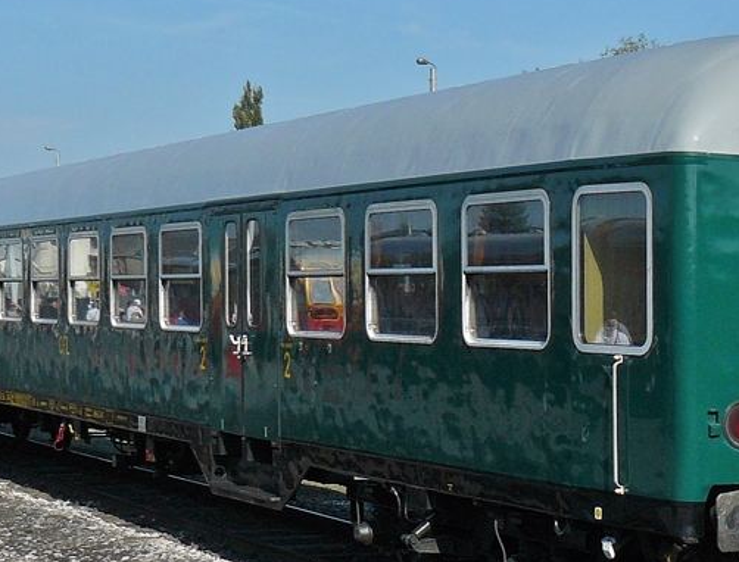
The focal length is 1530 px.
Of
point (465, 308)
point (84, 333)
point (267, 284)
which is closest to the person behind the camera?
point (465, 308)

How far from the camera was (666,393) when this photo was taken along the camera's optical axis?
24.9 feet

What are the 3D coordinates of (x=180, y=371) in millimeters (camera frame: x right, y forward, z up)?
(-1604, 13157, -768)

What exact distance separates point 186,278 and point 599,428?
19.1 ft

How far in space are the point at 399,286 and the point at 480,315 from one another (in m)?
0.95

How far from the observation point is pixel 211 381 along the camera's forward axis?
1258 cm

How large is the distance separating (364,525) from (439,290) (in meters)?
2.12

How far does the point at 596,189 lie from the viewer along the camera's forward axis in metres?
8.09

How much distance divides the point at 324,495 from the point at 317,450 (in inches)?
180

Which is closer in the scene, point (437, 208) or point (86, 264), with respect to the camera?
point (437, 208)

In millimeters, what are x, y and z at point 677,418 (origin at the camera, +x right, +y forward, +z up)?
(1528, 7523, -683)

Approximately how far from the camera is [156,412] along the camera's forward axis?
539 inches

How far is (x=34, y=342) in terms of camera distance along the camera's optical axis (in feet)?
54.3

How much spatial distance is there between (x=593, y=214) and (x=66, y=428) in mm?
11084

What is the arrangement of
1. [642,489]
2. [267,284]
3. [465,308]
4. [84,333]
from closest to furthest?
1. [642,489]
2. [465,308]
3. [267,284]
4. [84,333]

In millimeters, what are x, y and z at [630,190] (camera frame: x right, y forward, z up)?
(1354, 7858, 469)

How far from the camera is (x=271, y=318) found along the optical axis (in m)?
11.6

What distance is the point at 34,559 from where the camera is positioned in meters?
12.1

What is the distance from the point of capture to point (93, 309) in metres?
15.0

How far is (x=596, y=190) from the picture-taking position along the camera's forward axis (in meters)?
8.09

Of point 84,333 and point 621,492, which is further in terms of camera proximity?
point 84,333

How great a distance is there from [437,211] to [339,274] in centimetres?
142

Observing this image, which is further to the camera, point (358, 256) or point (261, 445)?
point (261, 445)
